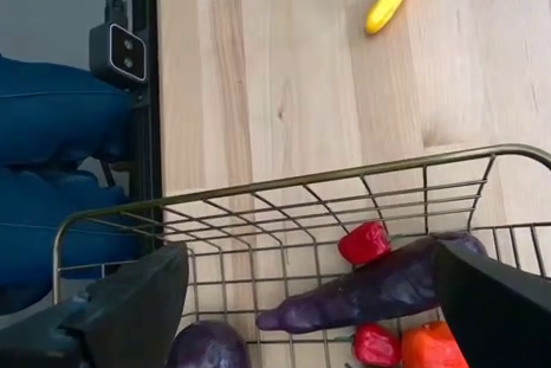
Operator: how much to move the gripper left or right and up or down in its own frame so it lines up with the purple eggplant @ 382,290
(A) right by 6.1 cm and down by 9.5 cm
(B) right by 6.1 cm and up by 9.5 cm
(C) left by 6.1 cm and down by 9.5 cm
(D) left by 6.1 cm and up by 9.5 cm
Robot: A
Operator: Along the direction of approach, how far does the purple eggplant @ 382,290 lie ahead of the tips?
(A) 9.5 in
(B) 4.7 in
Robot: B
